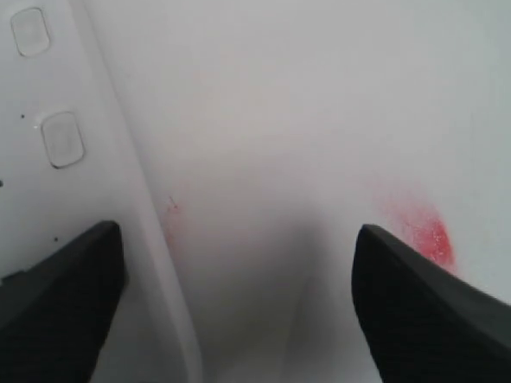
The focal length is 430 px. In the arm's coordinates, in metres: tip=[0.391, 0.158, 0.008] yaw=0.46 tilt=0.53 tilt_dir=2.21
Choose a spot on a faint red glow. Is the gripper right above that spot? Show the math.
Faint red glow: pixel (426, 232)
Spot straight below the gripper: (244, 268)
Gap right in the image ≈ 0.061 m
Gap up in the image ≈ 0.013 m
Image right, in the arm's axes = (cos(yaw), sin(yaw)) = (cos(0.46), sin(0.46)) = (0.896, 0.444)
Image up, in the arm's axes = (-sin(yaw), cos(yaw)) = (-0.444, 0.896)
Move = gap right × image right + gap up × image up = 0.061 × (0.896, 0.444) + 0.013 × (-0.444, 0.896) = (0.049, 0.039) m
New position = tip + move = (0.391, 0.158) + (0.049, 0.039) = (0.440, 0.197) m
Distance to move = √(0.049² + 0.039²) = 0.063 m
Lined up (within 0.02 m)? 0.063 ≥ 0.02, so no
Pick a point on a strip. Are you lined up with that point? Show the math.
Strip: pixel (9, 194)
Spot straight below the gripper: (244, 268)
Gap right in the image ≈ -0.068 m
Gap up in the image ≈ 0.023 m
Image right, in the arm's axes = (cos(yaw), sin(yaw)) = (cos(0.46), sin(0.46)) = (0.896, 0.444)
Image up, in the arm's axes = (-sin(yaw), cos(yaw)) = (-0.444, 0.896)
Move = gap right × image right + gap up × image up = -0.068 × (0.896, 0.444) + 0.023 × (-0.444, 0.896) = (-0.071, -0.010) m
New position = tip + move = (0.391, 0.158) + (-0.071, -0.010) = (0.320, 0.148) m
Distance to move = √((-0.071)² + (-0.010)²) = 0.072 m
Lined up (within 0.02 m)? 0.072 ≥ 0.02, so no
